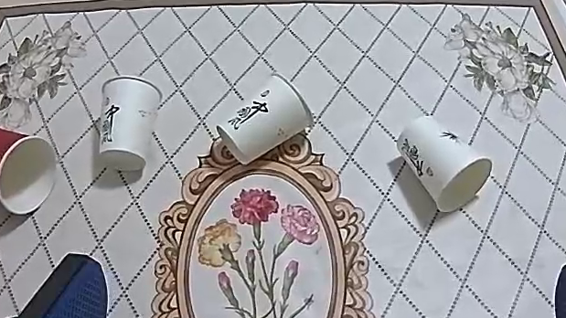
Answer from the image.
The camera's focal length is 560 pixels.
**Question:** With zero at the image's left edge, would a horizontal ruler reading at the white paper cup located at (x=448, y=167) exceed one at the red cup located at (x=11, y=164)?
**Answer:** yes

**Question:** Would shifting the white paper cup located at (x=448, y=167) to the left, in the camera's view, reduce its clearance from the red cup located at (x=11, y=164)?
**Answer:** yes

